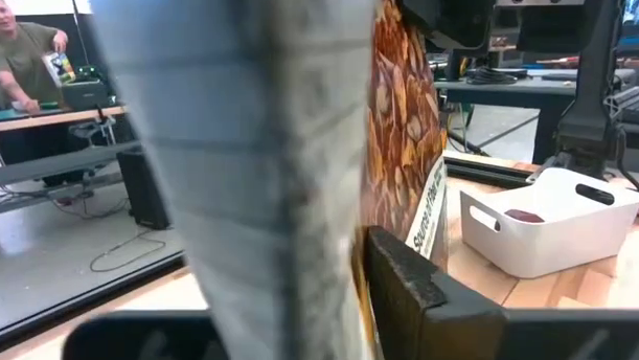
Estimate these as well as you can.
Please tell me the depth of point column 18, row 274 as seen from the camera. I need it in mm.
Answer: 2022
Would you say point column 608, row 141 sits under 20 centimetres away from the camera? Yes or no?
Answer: No
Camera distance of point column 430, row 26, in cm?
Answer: 18
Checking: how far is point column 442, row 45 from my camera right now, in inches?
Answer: 8
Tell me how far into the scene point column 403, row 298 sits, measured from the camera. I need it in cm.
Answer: 7
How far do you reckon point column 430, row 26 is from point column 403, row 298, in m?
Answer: 0.16
